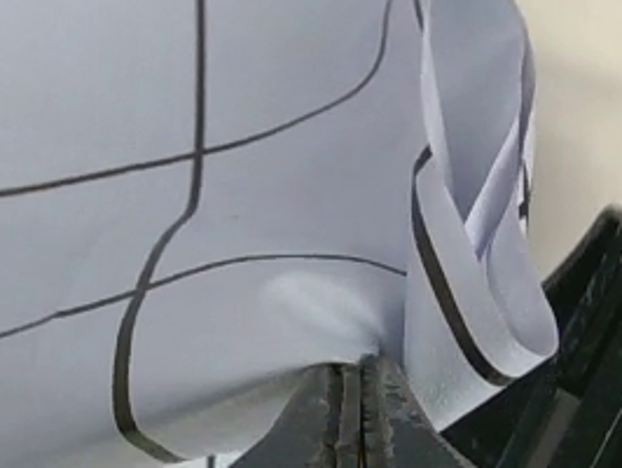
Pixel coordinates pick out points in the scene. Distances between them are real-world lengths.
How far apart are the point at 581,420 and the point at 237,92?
0.556ft

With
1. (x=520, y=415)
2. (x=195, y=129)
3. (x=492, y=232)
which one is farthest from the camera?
(x=195, y=129)

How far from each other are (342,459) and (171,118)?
23.6 centimetres

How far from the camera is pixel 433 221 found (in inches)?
6.37

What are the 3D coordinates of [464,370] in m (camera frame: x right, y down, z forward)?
(0.027, 0.024, 0.161)

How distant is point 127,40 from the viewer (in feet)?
1.05

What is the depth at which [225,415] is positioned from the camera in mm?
202

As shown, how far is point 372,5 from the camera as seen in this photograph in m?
0.35

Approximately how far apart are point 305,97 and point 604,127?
0.468ft

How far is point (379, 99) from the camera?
1.107 feet

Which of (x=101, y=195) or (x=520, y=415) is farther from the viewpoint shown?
(x=101, y=195)

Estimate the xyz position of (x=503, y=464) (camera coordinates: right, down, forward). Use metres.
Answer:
(0.052, 0.062, 0.241)

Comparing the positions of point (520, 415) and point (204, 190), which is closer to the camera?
point (520, 415)

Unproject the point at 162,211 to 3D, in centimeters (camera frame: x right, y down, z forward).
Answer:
(-4.9, -0.7, 31.0)

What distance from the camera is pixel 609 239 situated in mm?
249

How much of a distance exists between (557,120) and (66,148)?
20.1 cm

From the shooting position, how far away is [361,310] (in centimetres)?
16.1

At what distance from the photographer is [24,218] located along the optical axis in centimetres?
29.5

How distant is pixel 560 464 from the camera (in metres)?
0.23

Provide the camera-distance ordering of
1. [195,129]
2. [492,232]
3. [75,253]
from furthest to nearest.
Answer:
[195,129] > [75,253] > [492,232]

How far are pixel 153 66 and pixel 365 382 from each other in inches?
8.55

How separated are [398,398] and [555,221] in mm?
269
